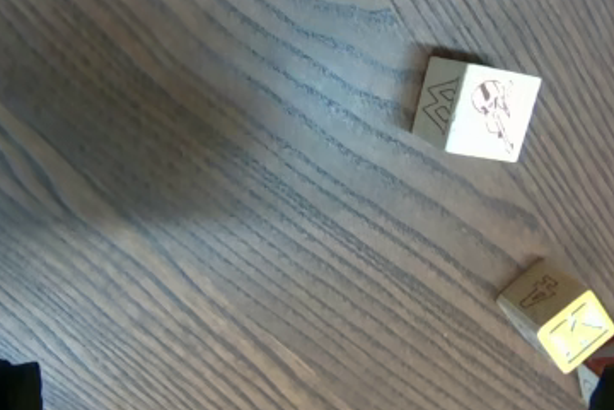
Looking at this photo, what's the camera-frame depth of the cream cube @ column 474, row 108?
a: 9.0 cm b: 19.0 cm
b: 19.0 cm
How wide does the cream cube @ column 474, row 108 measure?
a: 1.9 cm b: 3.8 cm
b: 3.8 cm
